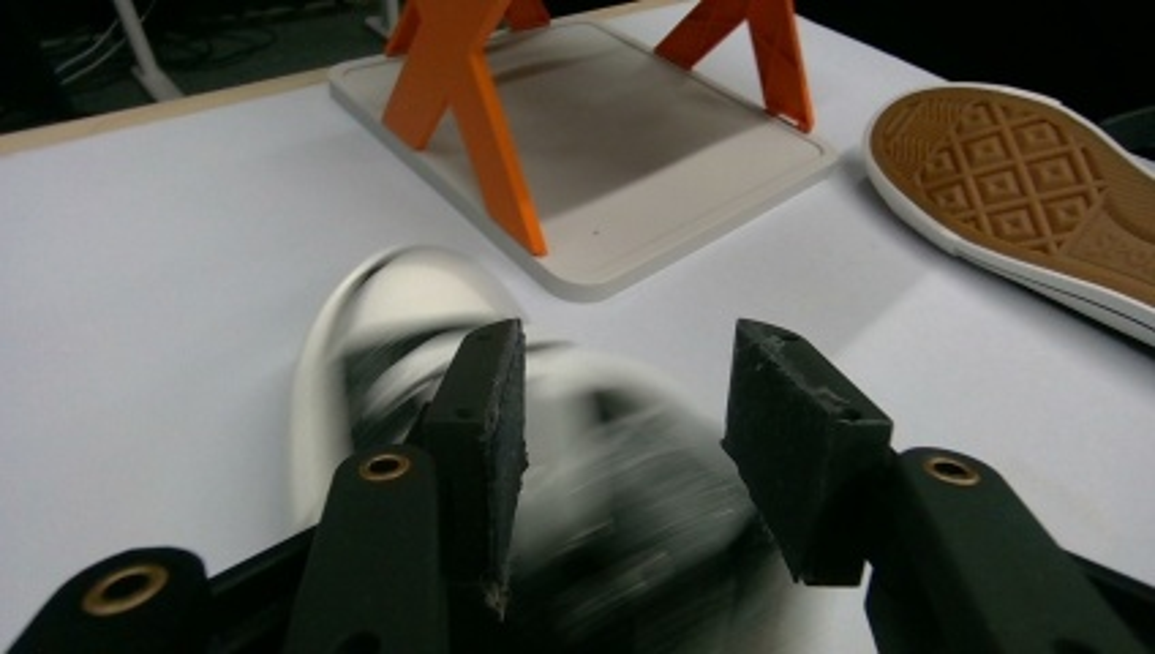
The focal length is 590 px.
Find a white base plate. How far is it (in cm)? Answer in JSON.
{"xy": [660, 159], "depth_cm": 35.9}
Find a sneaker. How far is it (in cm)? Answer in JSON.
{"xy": [1009, 181], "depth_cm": 31.6}
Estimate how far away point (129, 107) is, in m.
1.546
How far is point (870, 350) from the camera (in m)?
0.279
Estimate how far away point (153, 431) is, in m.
0.208
